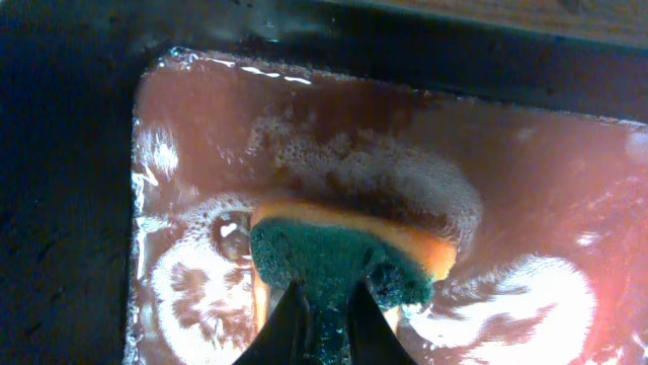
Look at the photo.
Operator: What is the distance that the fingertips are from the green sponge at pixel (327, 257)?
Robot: roughly 19 millimeters
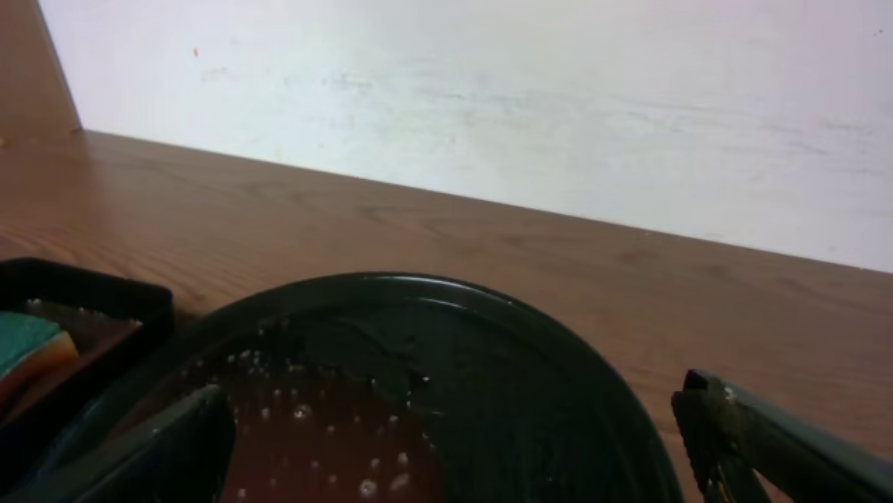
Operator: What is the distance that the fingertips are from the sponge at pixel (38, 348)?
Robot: roughly 365 millimeters
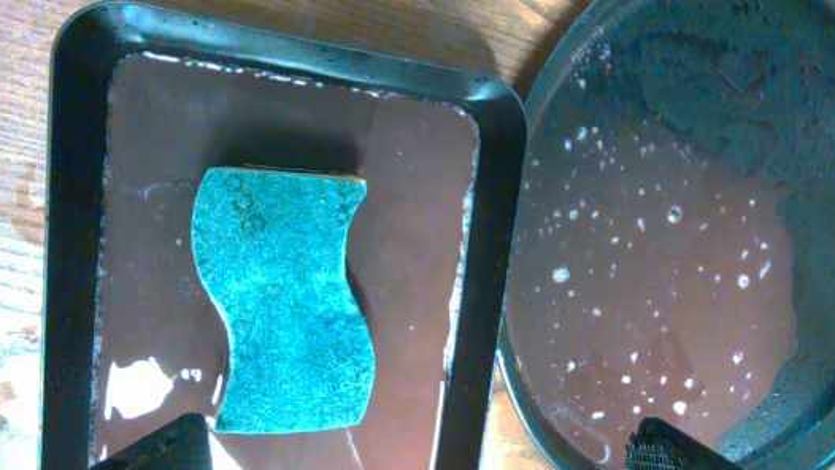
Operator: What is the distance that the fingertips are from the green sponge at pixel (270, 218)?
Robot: roughly 144 millimeters
